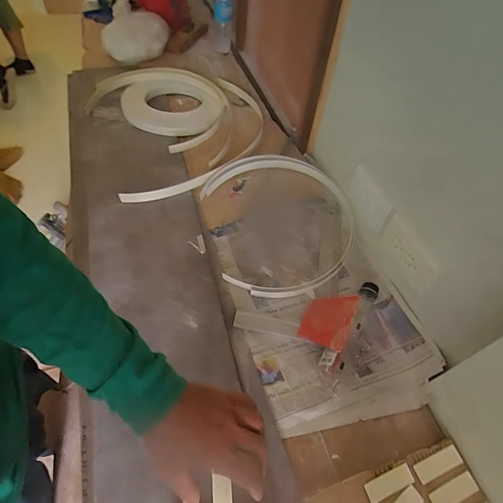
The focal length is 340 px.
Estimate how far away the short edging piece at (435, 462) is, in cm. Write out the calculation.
Endpoints: (417, 476), (458, 452)
Real size ≈ 6.5 cm
Size in pixels = sqrt((458 - 417)^2 + (476 - 452)^2) = 48 px
Depth = focal length * real size / size in pixels = 340 * 6.5 / 48 = 46.0 cm
